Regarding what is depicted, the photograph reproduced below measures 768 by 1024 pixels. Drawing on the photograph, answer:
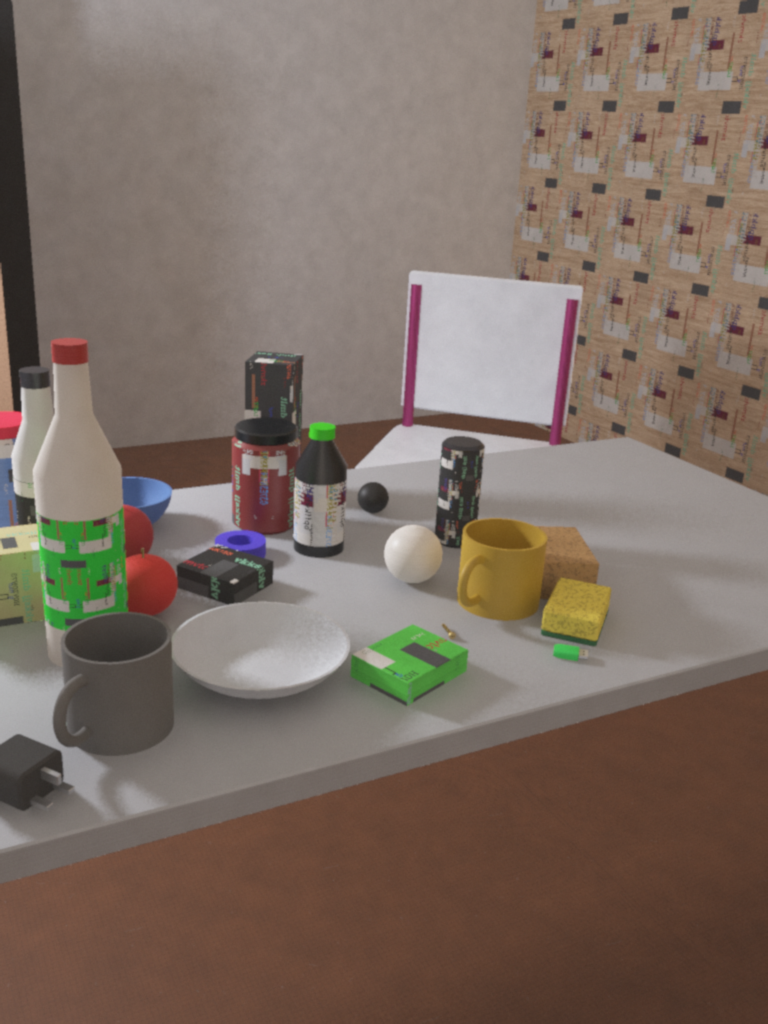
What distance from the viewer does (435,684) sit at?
90.2 cm

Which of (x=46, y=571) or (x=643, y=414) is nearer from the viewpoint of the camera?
(x=46, y=571)

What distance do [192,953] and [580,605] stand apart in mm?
867

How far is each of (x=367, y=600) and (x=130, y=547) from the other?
27.3cm

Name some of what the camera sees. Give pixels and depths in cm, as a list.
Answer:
- plug (569, 652): 96.7 cm

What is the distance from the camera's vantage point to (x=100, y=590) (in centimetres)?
88.2

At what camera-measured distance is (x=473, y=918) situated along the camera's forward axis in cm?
154.9

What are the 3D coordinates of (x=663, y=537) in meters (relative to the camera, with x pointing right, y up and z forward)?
(0.373, -0.034, 1.291)

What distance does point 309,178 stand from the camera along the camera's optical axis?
12.007 ft

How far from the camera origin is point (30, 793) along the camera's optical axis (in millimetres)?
716

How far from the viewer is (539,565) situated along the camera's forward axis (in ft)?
3.405

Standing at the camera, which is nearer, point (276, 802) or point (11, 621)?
point (276, 802)

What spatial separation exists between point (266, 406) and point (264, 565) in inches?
11.39

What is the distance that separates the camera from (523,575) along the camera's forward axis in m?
1.027

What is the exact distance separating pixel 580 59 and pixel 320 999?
346.3 cm

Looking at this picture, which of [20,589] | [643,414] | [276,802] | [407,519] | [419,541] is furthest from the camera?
[643,414]

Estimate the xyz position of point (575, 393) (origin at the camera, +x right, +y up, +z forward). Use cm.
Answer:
(79.0, 48.9, 399.2)

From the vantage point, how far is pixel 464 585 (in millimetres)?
1006
